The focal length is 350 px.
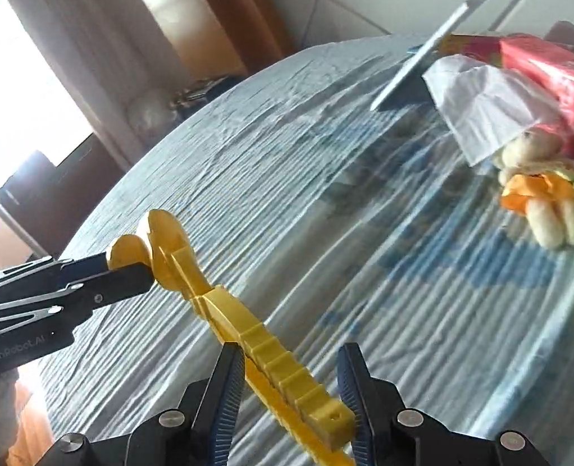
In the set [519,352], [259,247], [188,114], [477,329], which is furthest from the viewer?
[188,114]

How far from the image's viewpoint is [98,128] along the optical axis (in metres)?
1.405

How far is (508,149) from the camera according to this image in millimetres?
226

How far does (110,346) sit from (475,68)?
44.0 cm

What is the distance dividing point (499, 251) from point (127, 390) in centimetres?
31.7

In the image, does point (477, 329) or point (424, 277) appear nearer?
point (477, 329)

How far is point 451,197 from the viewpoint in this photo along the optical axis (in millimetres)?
256

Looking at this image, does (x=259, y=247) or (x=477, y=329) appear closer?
(x=477, y=329)

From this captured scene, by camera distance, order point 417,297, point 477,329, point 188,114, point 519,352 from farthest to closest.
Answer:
1. point 188,114
2. point 417,297
3. point 477,329
4. point 519,352

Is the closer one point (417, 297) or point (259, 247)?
point (417, 297)

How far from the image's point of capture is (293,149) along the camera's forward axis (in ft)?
1.385

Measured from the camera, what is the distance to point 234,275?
0.304 meters

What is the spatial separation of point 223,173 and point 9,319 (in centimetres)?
36.5

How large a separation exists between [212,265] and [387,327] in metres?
0.187

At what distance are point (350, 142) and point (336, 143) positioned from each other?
19 mm

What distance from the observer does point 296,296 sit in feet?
0.831

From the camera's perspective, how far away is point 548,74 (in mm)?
198

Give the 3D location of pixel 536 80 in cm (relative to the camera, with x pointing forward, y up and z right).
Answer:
(21.5, 13.5, 20.7)

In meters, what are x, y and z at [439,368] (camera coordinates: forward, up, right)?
(0.171, -0.075, 0.086)

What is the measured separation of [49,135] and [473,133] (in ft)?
6.083

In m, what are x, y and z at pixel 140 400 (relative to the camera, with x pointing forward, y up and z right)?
(0.247, -0.138, -0.124)

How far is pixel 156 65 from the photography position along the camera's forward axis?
1.492 meters

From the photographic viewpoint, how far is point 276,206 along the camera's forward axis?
0.350 metres
